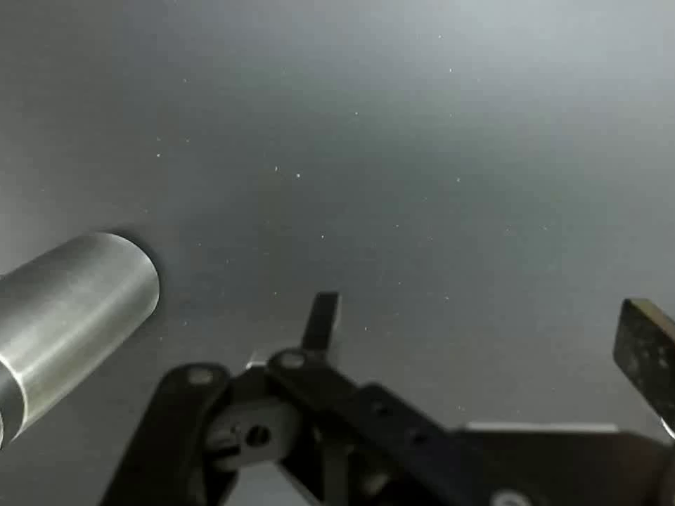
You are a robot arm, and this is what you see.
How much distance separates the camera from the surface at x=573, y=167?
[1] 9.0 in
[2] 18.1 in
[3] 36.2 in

[2] 18.1 in

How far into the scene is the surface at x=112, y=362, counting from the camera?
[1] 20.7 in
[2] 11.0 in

[1] 20.7 in

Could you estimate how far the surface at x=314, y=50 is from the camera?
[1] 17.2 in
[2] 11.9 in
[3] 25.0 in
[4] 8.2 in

[1] 17.2 in

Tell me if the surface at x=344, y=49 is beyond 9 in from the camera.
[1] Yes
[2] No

[1] Yes

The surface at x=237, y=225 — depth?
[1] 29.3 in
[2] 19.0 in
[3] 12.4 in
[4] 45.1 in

[2] 19.0 in

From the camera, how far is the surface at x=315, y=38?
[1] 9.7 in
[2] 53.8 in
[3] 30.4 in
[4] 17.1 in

[4] 17.1 in

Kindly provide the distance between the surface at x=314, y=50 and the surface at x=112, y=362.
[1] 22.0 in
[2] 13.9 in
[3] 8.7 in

[2] 13.9 in

